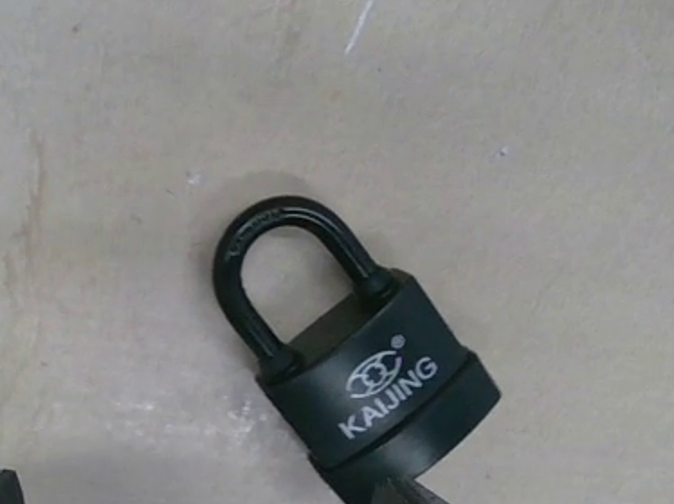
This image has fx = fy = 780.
Prompt: How wide does the black padlock measure?
A. 2.5 centimeters
B. 20.2 centimeters
C. 5.0 centimeters
D. 10.1 centimeters
Response: C

Prompt: Please tell me how long the black padlock is.
A. 14.4 centimeters
B. 8.8 centimeters
Response: B

